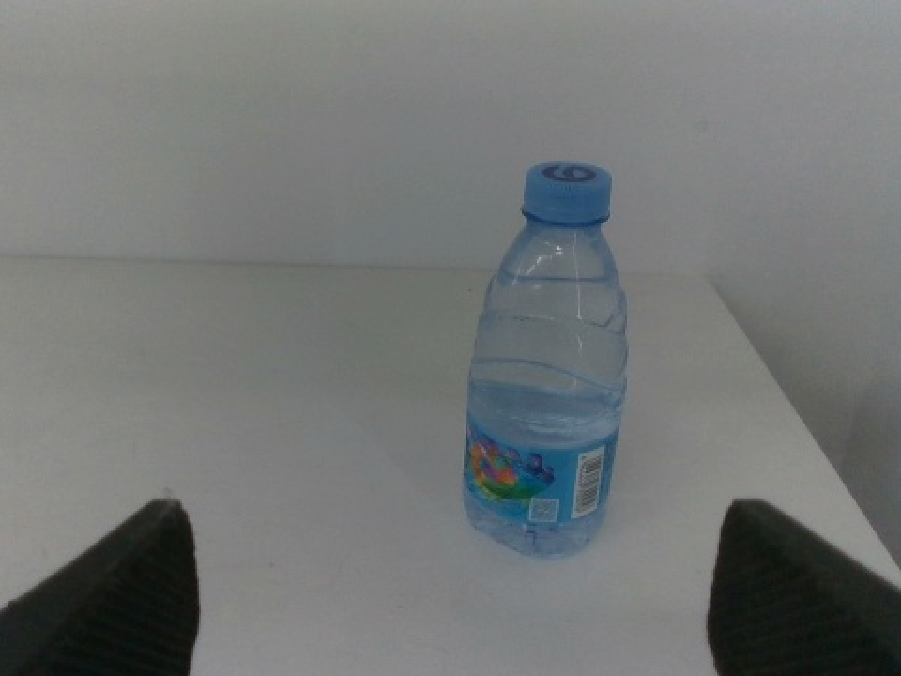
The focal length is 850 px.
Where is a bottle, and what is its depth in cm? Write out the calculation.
Location: (550, 344)
Edges: (474, 350), (623, 368)
Size in pixels = √((623 - 474)² + (368 - 350)²) = 150 px
True size ≈ 6.0 cm
Depth = focal length · true size / size in pixels = 850 · 6.0 / 150 = 34.0 cm
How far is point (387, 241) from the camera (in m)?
0.65
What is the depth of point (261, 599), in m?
0.35
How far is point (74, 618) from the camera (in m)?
0.08
